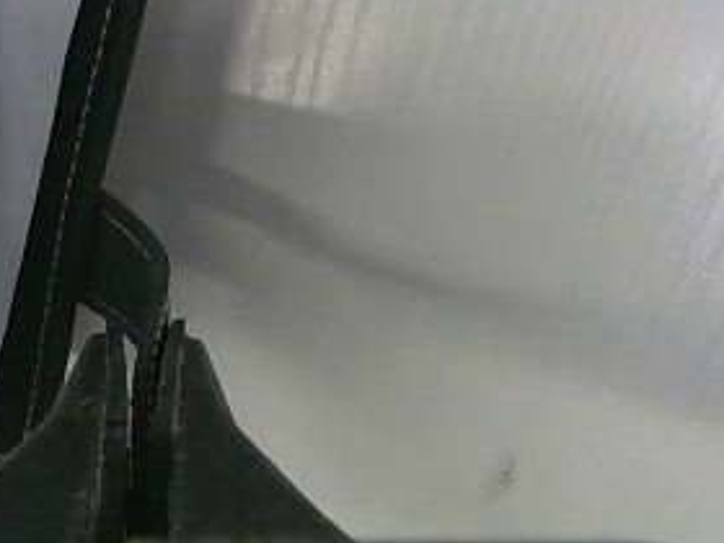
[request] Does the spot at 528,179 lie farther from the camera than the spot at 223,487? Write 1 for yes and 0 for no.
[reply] 1
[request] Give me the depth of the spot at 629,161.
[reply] 15.9 centimetres or so.
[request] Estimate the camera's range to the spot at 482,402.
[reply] The depth is 18.3 centimetres.
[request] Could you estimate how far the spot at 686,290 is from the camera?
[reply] Roughly 16.6 centimetres from the viewpoint.
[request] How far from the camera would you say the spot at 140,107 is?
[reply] Roughly 17.2 centimetres from the viewpoint.
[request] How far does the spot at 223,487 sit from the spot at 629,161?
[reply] Just about 9.4 centimetres.
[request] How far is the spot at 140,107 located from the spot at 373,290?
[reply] Approximately 5.1 centimetres.
